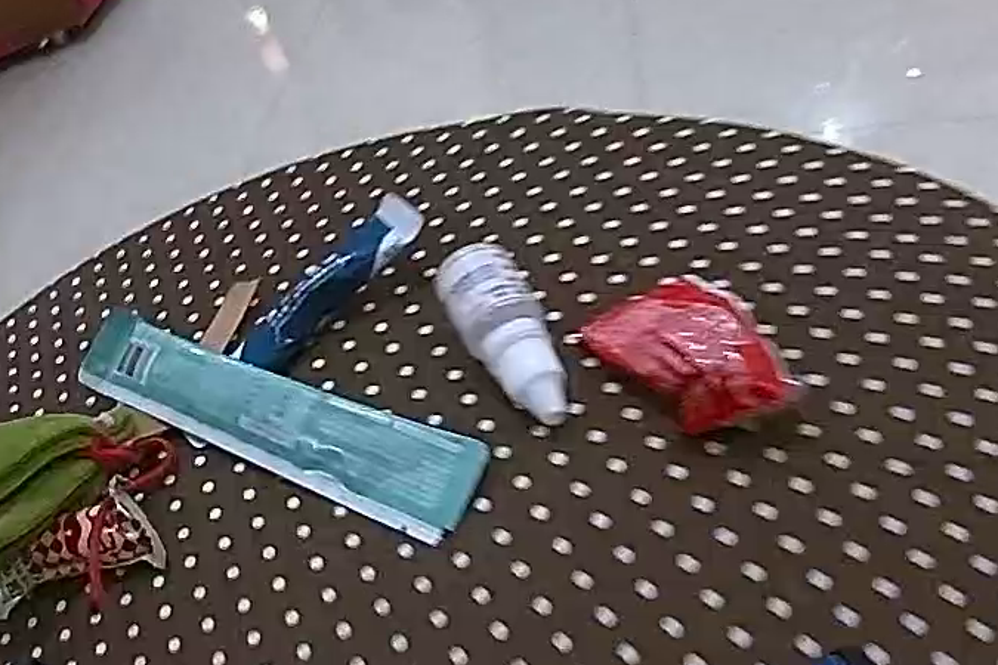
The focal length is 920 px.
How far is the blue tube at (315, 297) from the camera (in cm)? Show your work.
Actual size ≈ 7.6 cm
Edges: (248, 365), (410, 203)
Apparent size = √((410 − 248)² + (365 − 203)²) = 229 px
Depth = focal length × actual size ÷ apparent size = 920 × 7.6 ÷ 229 = 30.5 cm
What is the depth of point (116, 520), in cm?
25.7
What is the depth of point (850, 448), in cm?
20.7
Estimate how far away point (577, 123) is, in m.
0.32
